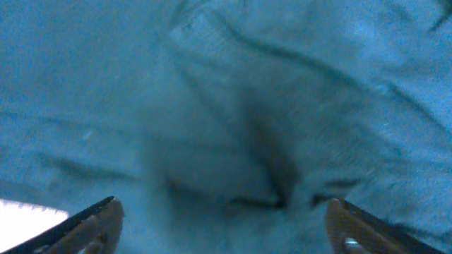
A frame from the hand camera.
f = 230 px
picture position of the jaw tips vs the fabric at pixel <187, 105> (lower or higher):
lower
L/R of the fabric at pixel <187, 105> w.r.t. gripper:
left
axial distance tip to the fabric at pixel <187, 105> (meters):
0.065
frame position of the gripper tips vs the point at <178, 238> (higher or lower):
higher
